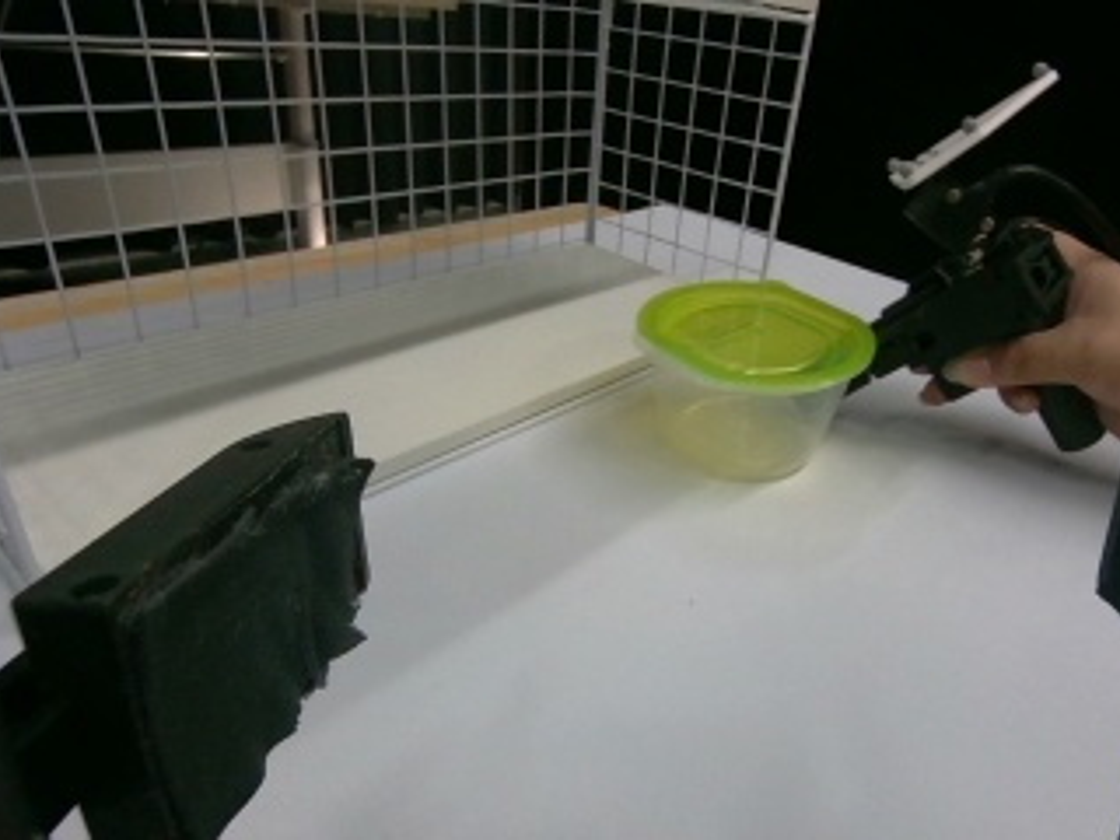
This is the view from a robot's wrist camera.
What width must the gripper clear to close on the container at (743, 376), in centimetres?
9.6cm.
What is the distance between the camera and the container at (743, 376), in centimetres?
31.7cm.
